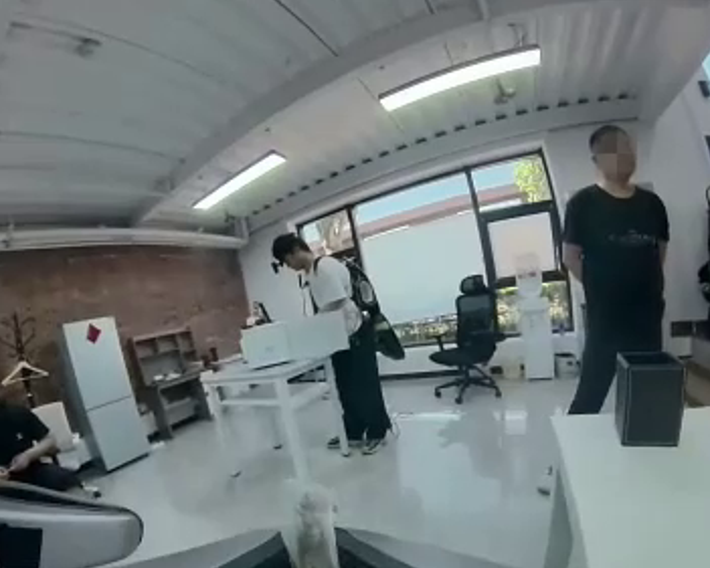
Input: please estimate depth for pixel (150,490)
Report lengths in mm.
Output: 1622 mm, roughly.
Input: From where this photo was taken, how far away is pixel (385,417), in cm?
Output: About 204.4 cm.
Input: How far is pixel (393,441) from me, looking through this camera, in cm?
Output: That's 203.6 cm.
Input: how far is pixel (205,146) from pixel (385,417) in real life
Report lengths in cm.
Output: It's about 284.2 cm.
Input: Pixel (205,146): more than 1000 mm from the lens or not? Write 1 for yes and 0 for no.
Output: 1
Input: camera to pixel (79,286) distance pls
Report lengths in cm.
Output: That's 269.8 cm.
